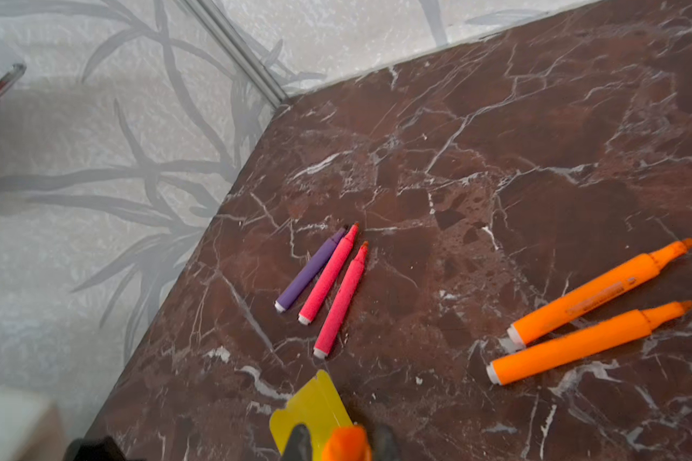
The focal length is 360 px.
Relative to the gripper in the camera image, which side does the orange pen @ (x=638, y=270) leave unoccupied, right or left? left
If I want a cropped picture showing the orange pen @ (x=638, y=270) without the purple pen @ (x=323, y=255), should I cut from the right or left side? left
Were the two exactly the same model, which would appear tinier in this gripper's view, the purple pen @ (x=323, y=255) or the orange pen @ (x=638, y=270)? the purple pen
